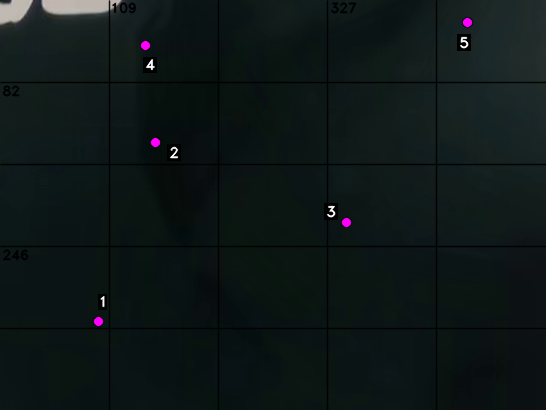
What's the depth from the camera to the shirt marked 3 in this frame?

0.229 m

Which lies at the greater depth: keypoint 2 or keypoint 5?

Keypoint 2

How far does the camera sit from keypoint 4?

0.271 m

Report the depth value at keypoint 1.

0.253 m

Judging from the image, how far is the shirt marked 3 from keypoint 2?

0.067 m

